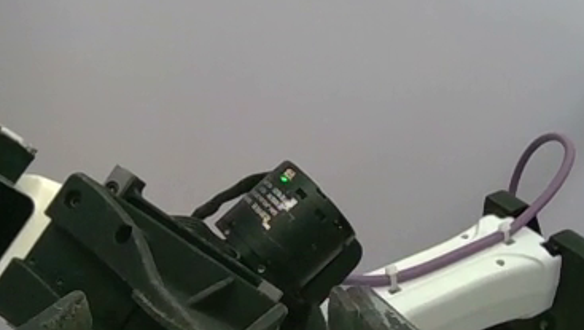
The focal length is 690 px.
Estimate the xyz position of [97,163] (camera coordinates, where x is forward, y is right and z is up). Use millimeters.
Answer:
(816, -235, 2)

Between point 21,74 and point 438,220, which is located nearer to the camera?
point 21,74

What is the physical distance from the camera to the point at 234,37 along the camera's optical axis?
30.51 inches

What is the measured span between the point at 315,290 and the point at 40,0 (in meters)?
0.551

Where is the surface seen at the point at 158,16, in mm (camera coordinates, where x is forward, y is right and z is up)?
(768, -152, 166)

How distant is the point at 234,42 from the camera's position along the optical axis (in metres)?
0.777

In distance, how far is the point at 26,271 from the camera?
0.845 ft

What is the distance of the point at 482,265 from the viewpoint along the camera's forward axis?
1.463 ft

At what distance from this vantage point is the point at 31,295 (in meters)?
0.255

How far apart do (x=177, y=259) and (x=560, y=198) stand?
0.681m

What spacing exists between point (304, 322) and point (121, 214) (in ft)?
0.529

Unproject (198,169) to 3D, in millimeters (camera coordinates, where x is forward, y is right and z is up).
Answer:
(819, -114, -6)

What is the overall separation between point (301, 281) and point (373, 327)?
0.235m

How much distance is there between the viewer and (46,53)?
2.550ft

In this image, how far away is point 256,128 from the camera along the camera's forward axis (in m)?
0.808

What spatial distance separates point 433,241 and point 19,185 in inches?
24.91

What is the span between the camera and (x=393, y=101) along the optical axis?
798mm

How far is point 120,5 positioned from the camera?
76.4 cm

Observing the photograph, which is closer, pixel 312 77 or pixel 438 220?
pixel 312 77

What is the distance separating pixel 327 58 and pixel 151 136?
224 millimetres
